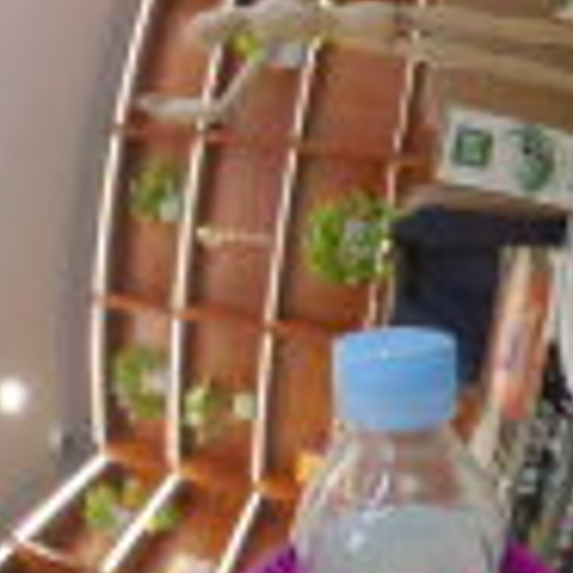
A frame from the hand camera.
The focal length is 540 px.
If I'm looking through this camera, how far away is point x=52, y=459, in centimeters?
It's 260.5 centimeters away.
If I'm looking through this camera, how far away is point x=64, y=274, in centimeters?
It's 254.8 centimeters away.
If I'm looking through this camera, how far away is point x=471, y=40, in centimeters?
It's 33.3 centimeters away.
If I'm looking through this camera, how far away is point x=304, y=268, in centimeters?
It's 249.3 centimeters away.
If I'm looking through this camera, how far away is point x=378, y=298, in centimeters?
It's 241.3 centimeters away.
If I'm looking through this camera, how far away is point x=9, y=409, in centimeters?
It's 224.2 centimeters away.
